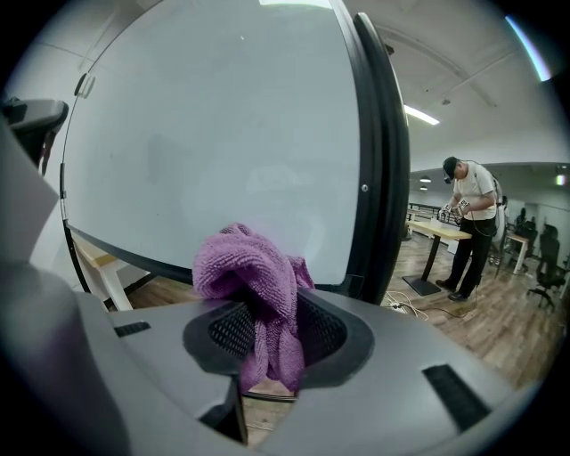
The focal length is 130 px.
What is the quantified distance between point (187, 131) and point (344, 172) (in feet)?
0.48

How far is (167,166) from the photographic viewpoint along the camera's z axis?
104 millimetres

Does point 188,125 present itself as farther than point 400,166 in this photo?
Yes

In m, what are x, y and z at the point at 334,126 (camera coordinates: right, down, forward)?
(0.036, -0.069, 0.080)

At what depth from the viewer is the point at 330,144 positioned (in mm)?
82

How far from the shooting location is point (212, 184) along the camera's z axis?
10.1 cm

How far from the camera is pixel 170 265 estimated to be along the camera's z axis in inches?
4.34

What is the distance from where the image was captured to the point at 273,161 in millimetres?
87

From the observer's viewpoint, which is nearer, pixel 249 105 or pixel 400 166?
pixel 400 166

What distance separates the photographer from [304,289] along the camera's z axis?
0.09 m

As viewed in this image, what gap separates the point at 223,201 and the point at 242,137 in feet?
0.17

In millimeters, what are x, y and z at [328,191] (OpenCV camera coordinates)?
(34, -24, 97)

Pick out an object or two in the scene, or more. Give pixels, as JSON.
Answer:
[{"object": "purple cloth", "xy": [251, 272]}]

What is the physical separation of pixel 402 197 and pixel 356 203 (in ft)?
0.12

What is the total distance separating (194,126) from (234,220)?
0.10 meters

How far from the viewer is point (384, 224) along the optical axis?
87 millimetres

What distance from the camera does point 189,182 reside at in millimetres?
101
